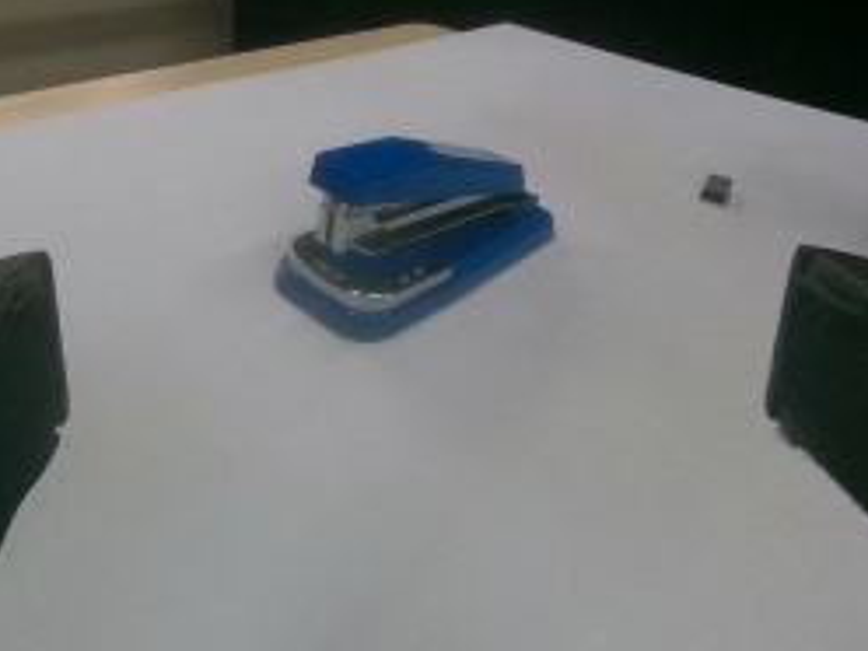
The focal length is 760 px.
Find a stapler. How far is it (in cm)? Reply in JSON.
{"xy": [428, 211], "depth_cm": 30.6}
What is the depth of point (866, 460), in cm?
7.5
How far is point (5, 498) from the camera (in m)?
0.071
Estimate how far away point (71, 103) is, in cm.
51.8
